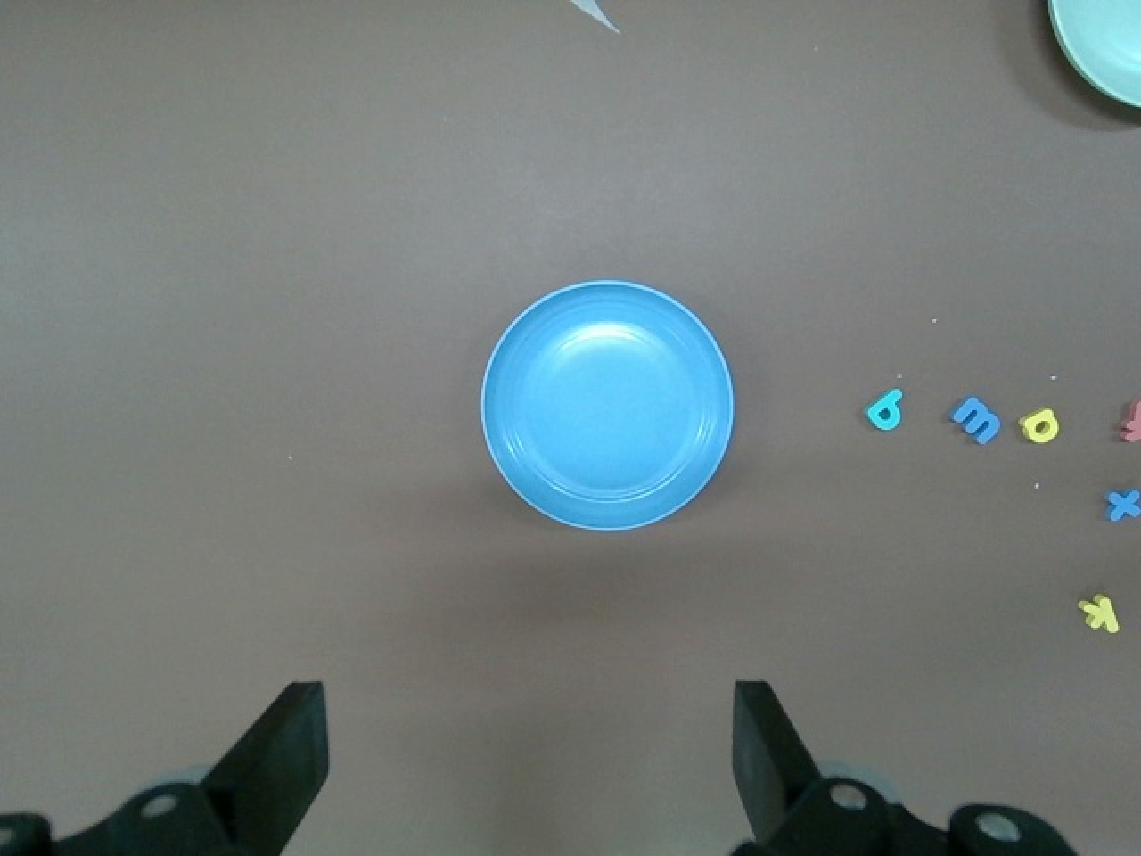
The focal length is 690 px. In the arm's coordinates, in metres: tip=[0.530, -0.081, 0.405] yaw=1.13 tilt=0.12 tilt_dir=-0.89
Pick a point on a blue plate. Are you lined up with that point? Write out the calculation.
Blue plate: at (608, 387)
Spot straight below the gripper: (589, 415)
Offset right in the picture: about 0.017 m
Offset up in the picture: about 0.023 m
Picture right, in the arm's axes = (cos(yaw), sin(yaw)) = (cos(1.13), sin(1.13)) = (0.427, 0.904)
Picture up, in the arm's axes = (-sin(yaw), cos(yaw)) = (-0.904, 0.427)
Move = offset right * picture right + offset up * picture up = 0.017 * (0.427, 0.904) + 0.023 * (-0.904, 0.427) = (-0.014, 0.025) m
Target = tip + move = (0.530, -0.081) + (-0.014, 0.025) = (0.516, -0.056) m
Distance to move = sqrt((-0.014)^2 + 0.025^2) = 0.029 m
Lined up (within 0.02 m)? 0.029 >= 0.02, so no
